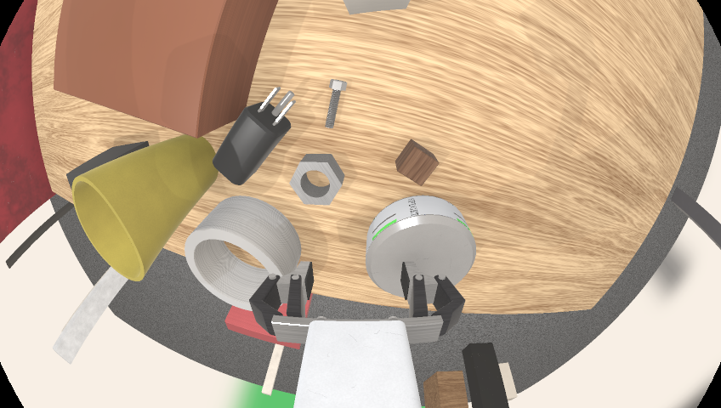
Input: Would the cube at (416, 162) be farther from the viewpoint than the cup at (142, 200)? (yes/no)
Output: Yes
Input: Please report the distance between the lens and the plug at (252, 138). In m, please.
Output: 0.129 m from the camera.
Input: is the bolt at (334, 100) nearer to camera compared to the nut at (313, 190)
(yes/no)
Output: Yes
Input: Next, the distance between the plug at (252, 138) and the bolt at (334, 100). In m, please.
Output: About 0.055 m apart.
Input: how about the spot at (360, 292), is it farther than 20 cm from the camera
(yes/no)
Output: Yes
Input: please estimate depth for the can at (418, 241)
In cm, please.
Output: Looks like 16.0 cm.
